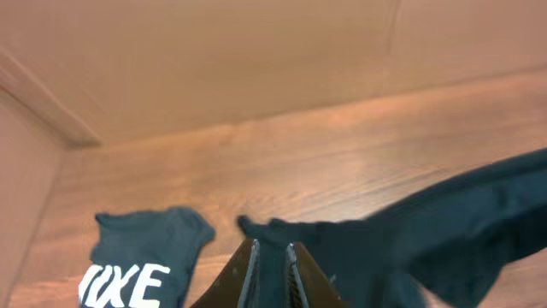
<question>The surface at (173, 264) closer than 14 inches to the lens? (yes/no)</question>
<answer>no</answer>
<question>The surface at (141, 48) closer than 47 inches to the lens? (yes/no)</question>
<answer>yes</answer>
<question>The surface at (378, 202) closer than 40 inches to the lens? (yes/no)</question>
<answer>yes</answer>
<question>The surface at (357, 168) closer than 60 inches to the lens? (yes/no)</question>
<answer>yes</answer>
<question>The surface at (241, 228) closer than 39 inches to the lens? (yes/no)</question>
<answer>yes</answer>
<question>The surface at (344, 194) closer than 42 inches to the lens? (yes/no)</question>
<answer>yes</answer>
